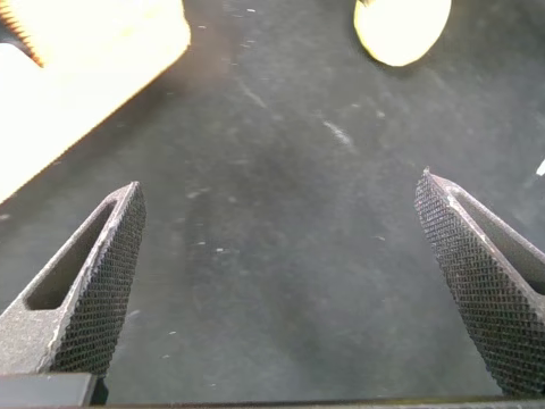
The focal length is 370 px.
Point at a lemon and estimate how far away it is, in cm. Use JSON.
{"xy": [402, 27], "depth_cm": 25.5}
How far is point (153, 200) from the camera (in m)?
0.245
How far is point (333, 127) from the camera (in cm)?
27.2
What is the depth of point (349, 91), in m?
0.282
